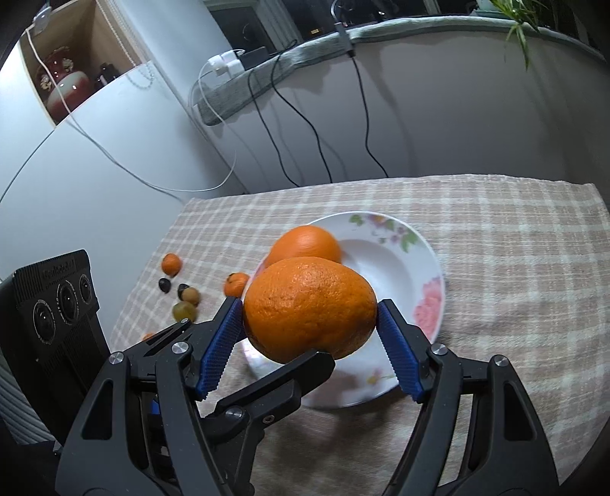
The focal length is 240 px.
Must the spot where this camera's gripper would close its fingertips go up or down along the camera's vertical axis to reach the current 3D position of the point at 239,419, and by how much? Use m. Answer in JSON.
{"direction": "down", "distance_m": 0.025}

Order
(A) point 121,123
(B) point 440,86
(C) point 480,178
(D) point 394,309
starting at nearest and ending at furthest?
(D) point 394,309, (C) point 480,178, (B) point 440,86, (A) point 121,123

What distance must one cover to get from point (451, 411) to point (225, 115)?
0.616 metres

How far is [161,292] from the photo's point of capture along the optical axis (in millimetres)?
350

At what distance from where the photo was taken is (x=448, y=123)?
0.334 m

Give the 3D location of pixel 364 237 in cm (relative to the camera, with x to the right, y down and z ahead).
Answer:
(5.5, -0.4, 22.0)

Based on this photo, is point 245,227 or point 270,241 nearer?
point 270,241

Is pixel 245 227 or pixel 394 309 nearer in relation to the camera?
pixel 394 309

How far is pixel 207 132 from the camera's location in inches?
22.12

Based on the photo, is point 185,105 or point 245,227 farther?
point 185,105

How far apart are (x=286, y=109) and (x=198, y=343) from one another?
0.486 m

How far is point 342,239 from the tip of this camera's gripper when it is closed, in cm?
11.5

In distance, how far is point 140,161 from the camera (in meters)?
0.424

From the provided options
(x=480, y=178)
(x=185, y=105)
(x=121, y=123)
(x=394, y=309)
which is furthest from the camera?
(x=185, y=105)

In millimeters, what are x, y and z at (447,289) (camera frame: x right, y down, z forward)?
(121, 41, 173)

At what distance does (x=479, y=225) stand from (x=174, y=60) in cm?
76.0

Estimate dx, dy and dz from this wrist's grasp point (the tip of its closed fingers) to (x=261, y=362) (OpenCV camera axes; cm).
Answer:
(-3.8, 6.3, 4.3)

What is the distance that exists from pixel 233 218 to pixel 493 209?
0.379 m

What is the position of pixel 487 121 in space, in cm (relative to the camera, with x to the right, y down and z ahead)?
(32.5, -21.6, 28.8)

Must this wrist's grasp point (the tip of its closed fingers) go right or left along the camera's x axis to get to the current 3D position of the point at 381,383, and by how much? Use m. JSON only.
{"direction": "right", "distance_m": 0.047}

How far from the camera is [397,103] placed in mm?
349

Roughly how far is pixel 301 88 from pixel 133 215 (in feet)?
1.486

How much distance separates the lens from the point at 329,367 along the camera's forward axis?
0.308 feet

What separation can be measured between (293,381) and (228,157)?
2.149 ft

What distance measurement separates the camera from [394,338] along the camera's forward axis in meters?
0.087

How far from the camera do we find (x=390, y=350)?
0.297 ft

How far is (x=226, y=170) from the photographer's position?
0.659m
